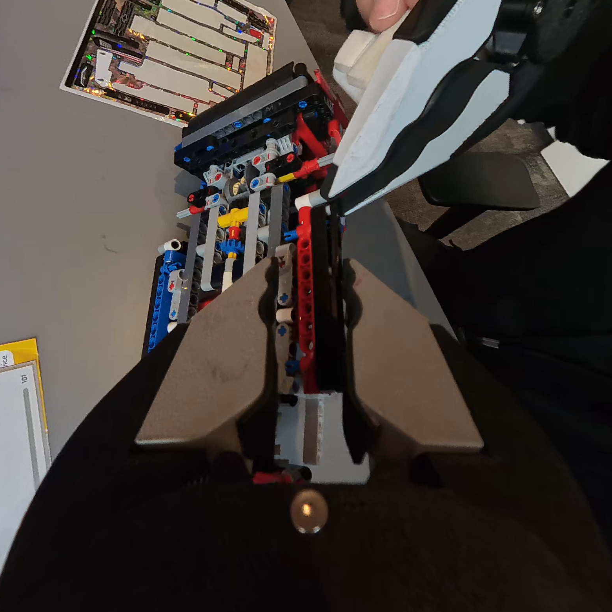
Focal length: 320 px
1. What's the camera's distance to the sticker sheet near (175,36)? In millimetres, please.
Maybe 291 millimetres.
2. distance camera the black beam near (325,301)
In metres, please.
Maybe 0.137 metres.
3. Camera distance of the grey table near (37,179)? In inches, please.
Estimated at 8.5 inches.
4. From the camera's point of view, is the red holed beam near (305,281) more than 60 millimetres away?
yep
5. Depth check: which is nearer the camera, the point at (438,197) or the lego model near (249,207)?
That's the lego model near (249,207).
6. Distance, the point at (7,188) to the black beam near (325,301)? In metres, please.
I get 0.229 metres.
